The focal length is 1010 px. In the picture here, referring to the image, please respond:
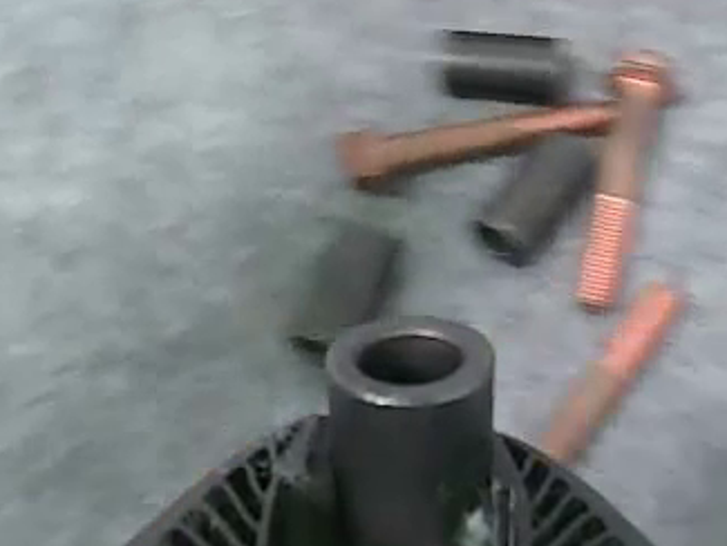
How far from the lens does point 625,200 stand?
0.842ft

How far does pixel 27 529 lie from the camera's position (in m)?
0.247

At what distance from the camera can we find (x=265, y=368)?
0.258 m

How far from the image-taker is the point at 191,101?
301 mm

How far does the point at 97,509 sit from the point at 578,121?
158 mm

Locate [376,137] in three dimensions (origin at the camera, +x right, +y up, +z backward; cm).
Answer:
(0.4, 3.6, -26.8)

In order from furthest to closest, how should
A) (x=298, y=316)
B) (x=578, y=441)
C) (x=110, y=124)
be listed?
(x=110, y=124), (x=298, y=316), (x=578, y=441)

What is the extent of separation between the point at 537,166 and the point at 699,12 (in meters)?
0.083

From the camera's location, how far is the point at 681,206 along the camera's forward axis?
264 millimetres

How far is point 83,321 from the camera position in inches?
10.69

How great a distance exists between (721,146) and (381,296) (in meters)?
0.104

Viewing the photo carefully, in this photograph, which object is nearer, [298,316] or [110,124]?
[298,316]

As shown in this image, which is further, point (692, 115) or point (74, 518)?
point (692, 115)

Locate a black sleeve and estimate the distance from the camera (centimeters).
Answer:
(410, 479), 11.1 centimeters

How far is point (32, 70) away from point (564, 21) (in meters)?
0.159

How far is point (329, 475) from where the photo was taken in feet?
0.392

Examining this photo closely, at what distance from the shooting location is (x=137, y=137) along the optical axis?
29.7 centimetres

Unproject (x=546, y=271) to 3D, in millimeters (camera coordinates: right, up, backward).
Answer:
(48, 0, -260)
